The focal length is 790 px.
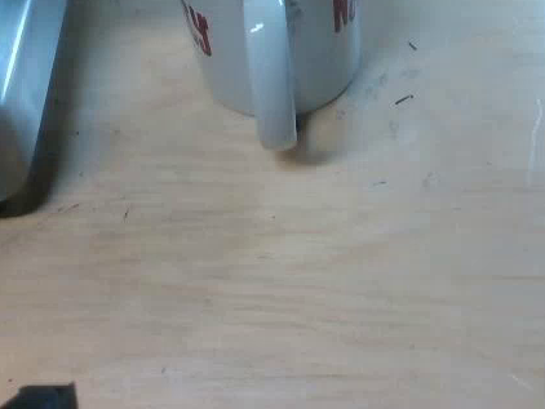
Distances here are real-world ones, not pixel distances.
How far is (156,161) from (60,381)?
11.4cm

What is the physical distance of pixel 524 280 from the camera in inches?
12.25

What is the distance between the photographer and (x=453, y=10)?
413 millimetres

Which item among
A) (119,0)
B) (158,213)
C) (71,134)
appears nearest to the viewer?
(158,213)

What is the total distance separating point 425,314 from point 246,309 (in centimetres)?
7.2

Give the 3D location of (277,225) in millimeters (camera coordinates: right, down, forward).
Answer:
(2, 9, 343)

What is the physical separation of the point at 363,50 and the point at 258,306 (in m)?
0.15

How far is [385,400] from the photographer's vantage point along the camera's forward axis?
0.943 feet

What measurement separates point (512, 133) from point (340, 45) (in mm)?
88

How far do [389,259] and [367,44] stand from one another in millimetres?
132

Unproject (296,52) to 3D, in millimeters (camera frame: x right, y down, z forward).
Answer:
(10, -66, 347)

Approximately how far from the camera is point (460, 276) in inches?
12.42

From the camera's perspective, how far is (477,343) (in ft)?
0.97

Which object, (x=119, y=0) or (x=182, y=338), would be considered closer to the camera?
(x=182, y=338)

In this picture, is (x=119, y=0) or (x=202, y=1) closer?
(x=202, y=1)

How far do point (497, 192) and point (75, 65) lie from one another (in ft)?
0.74

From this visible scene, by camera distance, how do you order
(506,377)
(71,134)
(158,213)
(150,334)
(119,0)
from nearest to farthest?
(506,377) → (150,334) → (158,213) → (71,134) → (119,0)

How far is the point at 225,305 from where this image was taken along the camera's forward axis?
0.32 m

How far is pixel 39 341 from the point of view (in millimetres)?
321

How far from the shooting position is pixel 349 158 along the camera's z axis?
0.36 meters

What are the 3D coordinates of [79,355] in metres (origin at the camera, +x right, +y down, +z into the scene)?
(-0.077, 0.060, 0.315)

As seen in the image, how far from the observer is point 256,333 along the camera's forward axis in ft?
1.02

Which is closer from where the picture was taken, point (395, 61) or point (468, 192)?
point (468, 192)
